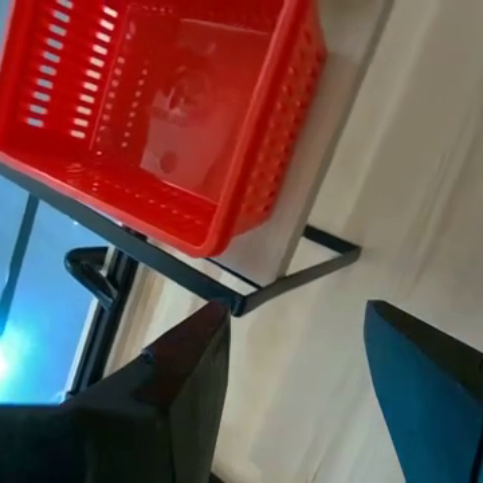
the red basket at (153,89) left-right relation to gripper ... Left
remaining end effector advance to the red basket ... 16.2 cm
